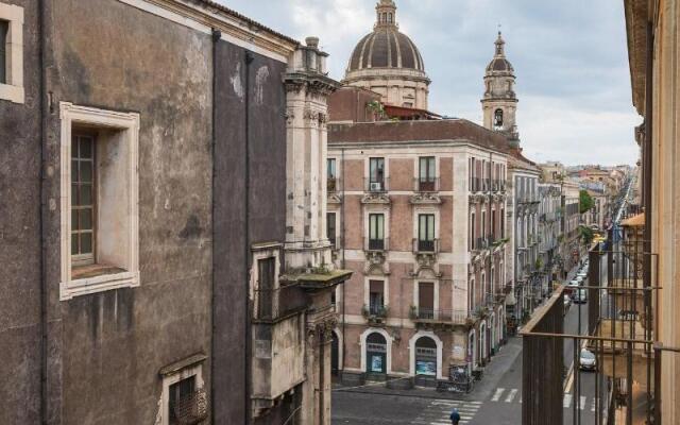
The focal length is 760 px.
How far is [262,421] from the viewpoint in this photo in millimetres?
17781

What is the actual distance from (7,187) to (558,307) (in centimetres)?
760

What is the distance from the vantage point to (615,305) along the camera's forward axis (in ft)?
39.0

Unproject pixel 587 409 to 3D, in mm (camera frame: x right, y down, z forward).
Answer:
(10830, 8641, 33281)

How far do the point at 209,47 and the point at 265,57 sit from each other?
2592 millimetres

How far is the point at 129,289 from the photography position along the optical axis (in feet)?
42.7

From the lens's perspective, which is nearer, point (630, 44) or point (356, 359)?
point (630, 44)

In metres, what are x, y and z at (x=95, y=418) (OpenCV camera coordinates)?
(-3.92, 3.29, 12.15)

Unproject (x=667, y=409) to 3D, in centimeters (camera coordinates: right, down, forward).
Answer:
(270, 162, 625)

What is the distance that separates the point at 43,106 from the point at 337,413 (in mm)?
25558

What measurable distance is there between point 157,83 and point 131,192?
2183 mm

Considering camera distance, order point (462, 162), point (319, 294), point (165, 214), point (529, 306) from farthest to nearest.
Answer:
point (529, 306) > point (462, 162) > point (319, 294) > point (165, 214)

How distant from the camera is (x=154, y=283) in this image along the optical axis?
13.7m

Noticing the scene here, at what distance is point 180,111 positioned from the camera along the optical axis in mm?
14445

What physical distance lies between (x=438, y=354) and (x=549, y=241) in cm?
3760

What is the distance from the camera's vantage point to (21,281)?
10633mm

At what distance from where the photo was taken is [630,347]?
18.7ft

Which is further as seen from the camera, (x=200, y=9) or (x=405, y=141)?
(x=405, y=141)

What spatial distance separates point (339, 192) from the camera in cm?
3947

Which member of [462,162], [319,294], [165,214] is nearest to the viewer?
[165,214]

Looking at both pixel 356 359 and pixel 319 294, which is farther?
pixel 356 359

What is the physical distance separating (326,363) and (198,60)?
363 inches

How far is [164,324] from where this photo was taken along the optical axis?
551 inches
